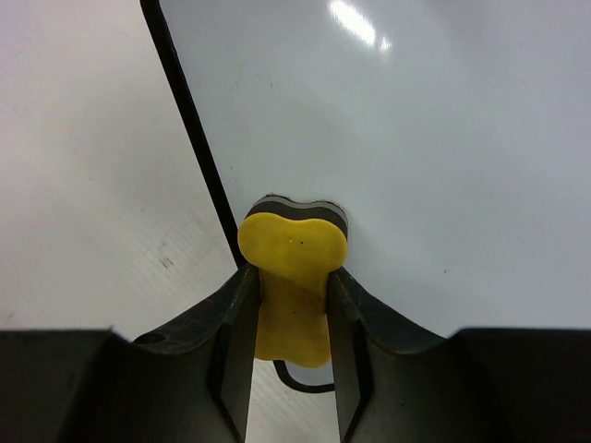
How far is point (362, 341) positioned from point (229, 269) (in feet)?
0.557

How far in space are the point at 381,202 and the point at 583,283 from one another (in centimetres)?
9.9

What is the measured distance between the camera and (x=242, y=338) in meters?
0.084

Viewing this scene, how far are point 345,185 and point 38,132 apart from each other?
25.1cm

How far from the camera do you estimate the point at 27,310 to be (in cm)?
24.3

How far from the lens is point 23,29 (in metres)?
0.283

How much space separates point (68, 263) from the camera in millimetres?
244

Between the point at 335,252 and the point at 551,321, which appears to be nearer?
the point at 335,252

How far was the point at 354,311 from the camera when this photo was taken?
9.2 cm

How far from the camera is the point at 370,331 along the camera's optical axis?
0.076 meters

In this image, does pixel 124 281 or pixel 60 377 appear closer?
pixel 60 377

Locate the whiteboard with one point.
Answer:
[416,138]

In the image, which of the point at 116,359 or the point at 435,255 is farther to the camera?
the point at 435,255

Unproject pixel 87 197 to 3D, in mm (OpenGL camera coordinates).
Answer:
(-143, 15, -250)

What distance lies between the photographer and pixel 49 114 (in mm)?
267

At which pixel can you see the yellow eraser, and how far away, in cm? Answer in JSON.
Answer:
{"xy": [294, 242], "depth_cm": 12.5}

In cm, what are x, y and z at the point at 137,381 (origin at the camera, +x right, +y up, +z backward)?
(-1.6, -1.7, -3.7)

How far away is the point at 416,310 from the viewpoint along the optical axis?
0.155 m
